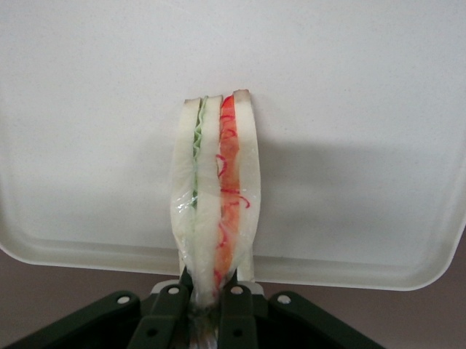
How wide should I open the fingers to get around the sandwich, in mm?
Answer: 46 mm.
